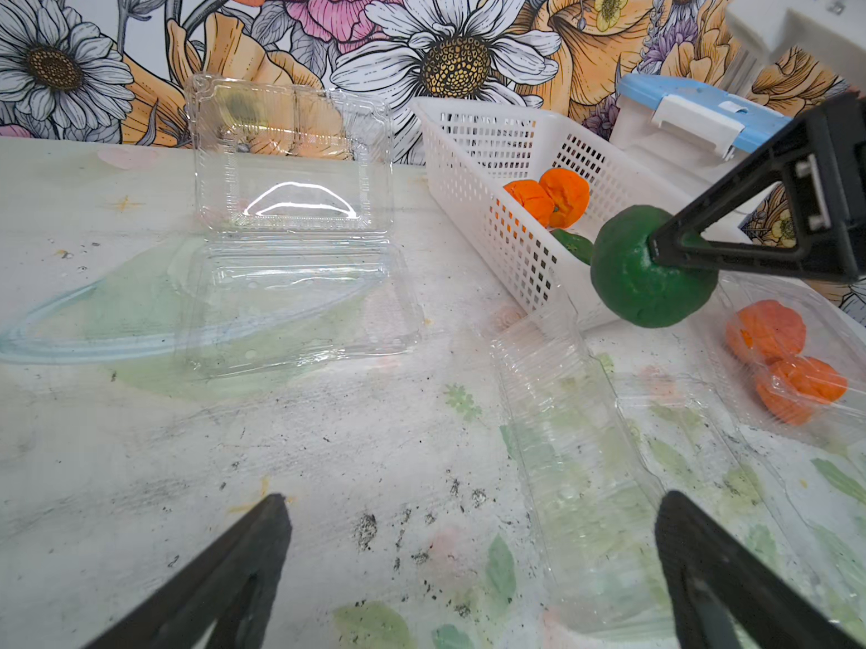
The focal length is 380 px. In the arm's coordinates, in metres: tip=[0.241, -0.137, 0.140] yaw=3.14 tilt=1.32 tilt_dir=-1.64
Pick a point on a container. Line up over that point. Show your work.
Container: at (298, 276)
Where the gripper would land: (413, 628)
Error right in the picture ≈ -0.129 m
Error up in the picture ≈ 0.224 m
Picture right, in the arm's axes = (cos(yaw), sin(yaw)) = (cos(3.14), sin(3.14)) = (-1.000, 0.002)
Picture up, in the arm's axes = (-sin(yaw), cos(yaw)) = (-0.002, -1.000)
Move = error right × picture right + error up × picture up = -0.129 × (-1.000, 0.002) + 0.224 × (-0.002, -1.000) = (0.129, -0.224) m
Target = tip + move = (0.241, -0.137) + (0.129, -0.224) = (0.370, -0.361) m
Length of the move = √(0.129² + (-0.224)²) = 0.258 m
Already lined up (within 0.02 m)? 0.258 ≥ 0.02, so no
